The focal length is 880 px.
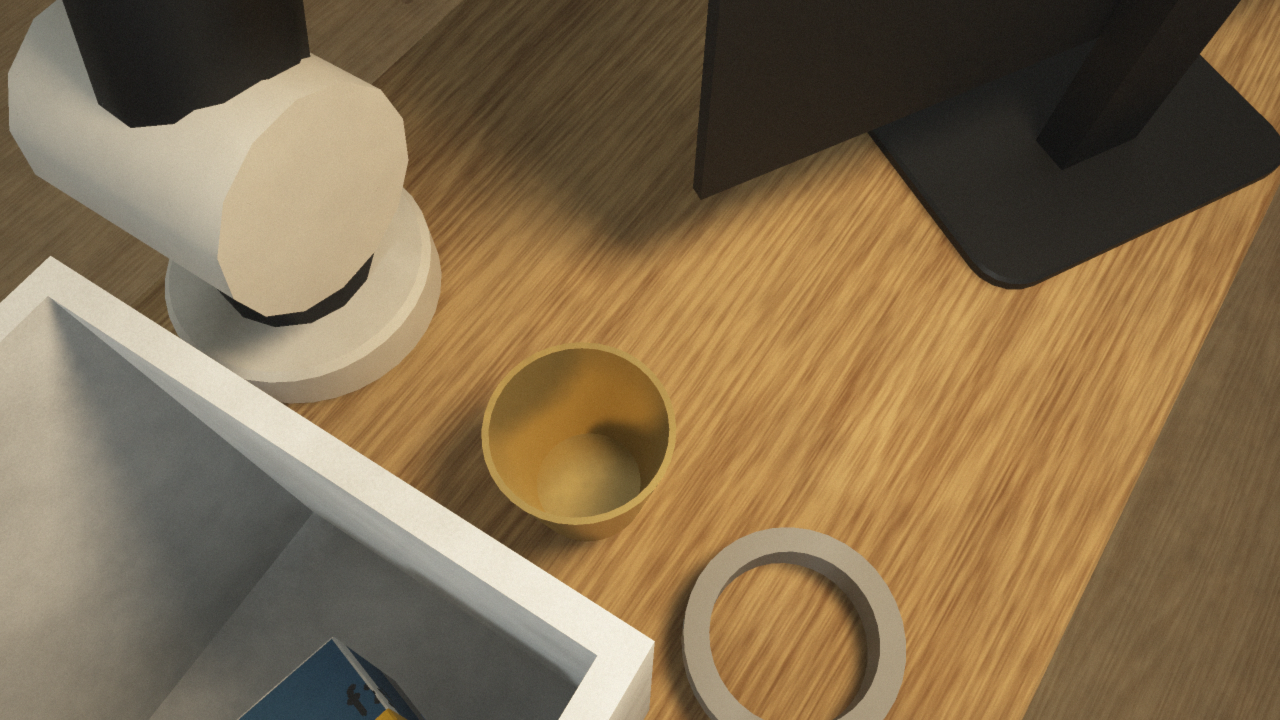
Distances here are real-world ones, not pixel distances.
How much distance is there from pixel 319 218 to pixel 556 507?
0.176m

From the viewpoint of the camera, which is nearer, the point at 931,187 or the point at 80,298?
the point at 80,298

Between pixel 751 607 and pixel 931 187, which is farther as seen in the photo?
pixel 931 187

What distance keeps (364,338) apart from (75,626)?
0.582ft

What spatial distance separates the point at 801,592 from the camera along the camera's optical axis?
16.69 inches

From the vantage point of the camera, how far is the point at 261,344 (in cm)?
44.3

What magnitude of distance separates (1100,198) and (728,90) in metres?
0.280

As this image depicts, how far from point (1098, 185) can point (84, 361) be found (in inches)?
20.18

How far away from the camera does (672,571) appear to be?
0.428m

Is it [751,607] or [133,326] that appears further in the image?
[751,607]

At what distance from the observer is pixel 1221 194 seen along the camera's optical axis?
0.513 metres

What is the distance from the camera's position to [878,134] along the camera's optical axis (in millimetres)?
533

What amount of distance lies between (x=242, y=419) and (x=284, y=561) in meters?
0.229

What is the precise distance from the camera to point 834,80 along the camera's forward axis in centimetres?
38.2

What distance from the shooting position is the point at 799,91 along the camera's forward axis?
0.377 m

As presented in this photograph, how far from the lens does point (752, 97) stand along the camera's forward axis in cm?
36.5

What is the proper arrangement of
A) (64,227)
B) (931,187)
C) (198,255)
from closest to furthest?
(198,255), (931,187), (64,227)

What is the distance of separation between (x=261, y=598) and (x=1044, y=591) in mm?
376

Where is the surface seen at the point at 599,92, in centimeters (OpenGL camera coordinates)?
(-2.6, 17.0, -55.9)

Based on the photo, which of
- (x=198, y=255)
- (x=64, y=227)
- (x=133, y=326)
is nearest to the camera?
(x=133, y=326)

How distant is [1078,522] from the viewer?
0.438 metres

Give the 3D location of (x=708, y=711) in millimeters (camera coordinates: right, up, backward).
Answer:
(30, -155, -386)

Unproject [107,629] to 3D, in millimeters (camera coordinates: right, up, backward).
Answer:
(-205, -104, -339)
